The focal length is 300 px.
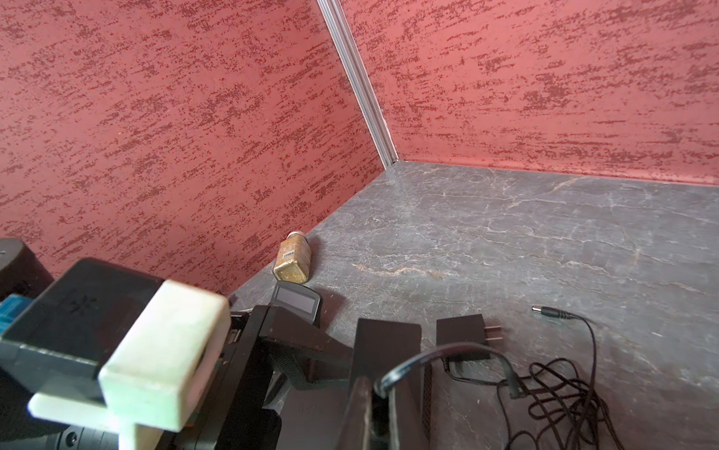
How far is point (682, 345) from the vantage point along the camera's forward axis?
22.8 centimetres

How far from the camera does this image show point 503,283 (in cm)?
35.1

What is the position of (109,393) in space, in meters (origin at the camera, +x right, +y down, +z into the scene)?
(-0.066, 0.042, 0.082)

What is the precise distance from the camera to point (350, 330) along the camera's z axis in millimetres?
404

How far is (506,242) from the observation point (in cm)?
39.8

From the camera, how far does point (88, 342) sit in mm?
82

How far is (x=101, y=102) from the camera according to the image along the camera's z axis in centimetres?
52.2

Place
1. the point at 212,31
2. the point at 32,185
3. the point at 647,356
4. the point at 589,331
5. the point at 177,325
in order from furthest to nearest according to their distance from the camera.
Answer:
1. the point at 212,31
2. the point at 32,185
3. the point at 589,331
4. the point at 647,356
5. the point at 177,325

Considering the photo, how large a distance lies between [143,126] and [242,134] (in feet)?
0.553

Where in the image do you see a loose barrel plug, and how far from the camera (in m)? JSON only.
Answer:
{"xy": [547, 311], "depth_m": 0.292}

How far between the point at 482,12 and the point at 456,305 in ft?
1.336

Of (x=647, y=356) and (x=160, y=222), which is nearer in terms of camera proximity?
(x=647, y=356)

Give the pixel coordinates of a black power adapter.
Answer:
[462,335]

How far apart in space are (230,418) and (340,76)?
73.4cm

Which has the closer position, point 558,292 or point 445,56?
point 558,292

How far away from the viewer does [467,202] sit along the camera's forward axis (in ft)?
1.672

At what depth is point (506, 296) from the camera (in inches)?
13.18

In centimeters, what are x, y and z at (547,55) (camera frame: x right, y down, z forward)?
(26.4, -22.2, 40.2)

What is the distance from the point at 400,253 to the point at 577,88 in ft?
1.098
